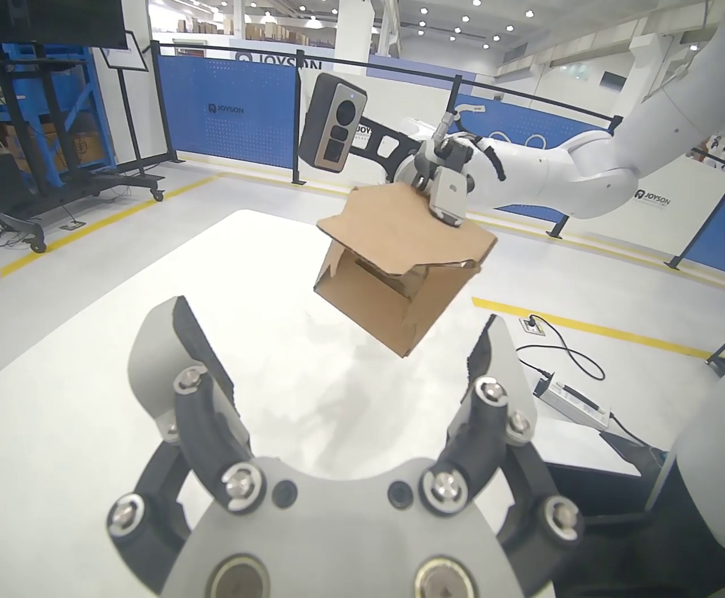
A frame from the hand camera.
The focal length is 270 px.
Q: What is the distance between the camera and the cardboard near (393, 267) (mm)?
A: Estimated at 119 mm.
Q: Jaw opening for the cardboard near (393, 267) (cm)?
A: 7.7 cm or so.
